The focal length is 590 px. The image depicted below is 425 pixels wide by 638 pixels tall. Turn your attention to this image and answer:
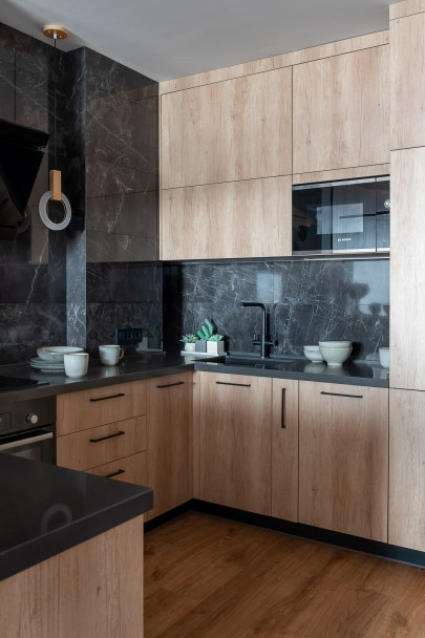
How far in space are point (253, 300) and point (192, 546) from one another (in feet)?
5.01

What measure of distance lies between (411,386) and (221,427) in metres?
1.08

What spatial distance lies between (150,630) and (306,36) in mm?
2879

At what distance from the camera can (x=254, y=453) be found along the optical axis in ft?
10.5

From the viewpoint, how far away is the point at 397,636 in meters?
2.24

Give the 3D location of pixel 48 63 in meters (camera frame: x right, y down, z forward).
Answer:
(-0.91, -1.42, 3.20)

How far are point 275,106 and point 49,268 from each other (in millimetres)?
1574

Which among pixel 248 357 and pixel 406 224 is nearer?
pixel 406 224

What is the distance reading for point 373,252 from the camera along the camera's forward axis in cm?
298

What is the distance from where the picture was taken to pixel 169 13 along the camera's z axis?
2.81m

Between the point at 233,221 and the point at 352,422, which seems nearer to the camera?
the point at 352,422

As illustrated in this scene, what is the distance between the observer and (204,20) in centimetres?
289

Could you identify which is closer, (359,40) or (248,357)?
(359,40)

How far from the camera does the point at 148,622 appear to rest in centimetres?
232

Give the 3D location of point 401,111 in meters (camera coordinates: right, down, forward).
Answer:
(0.89, -0.98, 2.73)

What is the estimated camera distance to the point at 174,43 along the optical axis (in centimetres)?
316

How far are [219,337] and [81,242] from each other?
108cm

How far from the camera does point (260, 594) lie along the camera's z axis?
2541 mm

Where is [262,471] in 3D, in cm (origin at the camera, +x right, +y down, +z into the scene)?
(27, 82, 319)

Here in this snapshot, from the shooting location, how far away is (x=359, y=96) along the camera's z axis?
299 centimetres

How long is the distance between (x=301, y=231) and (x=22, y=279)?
5.06 ft
